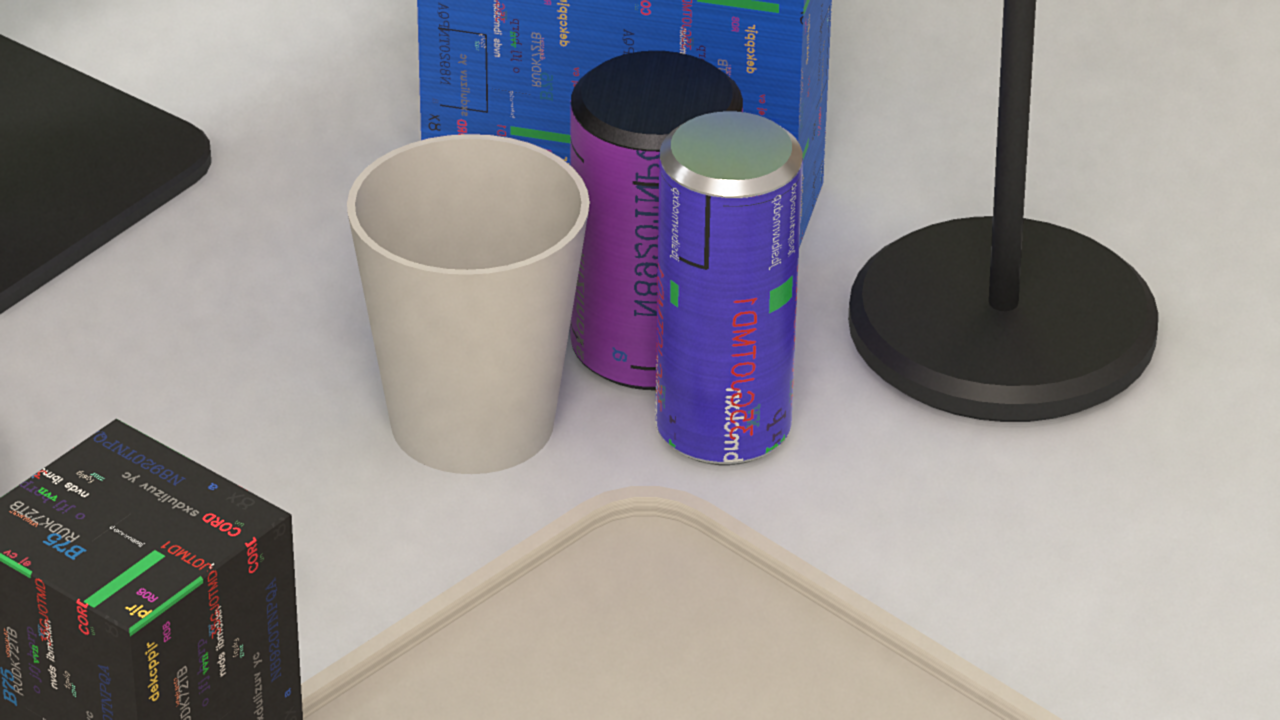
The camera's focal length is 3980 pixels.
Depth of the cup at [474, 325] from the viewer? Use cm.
approx. 147 cm

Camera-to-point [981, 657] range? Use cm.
approx. 145 cm

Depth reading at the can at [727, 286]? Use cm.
approx. 148 cm

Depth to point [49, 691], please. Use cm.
approx. 118 cm

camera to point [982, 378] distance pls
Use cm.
approx. 155 cm

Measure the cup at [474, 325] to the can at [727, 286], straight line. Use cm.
approx. 9 cm

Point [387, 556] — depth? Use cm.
approx. 149 cm

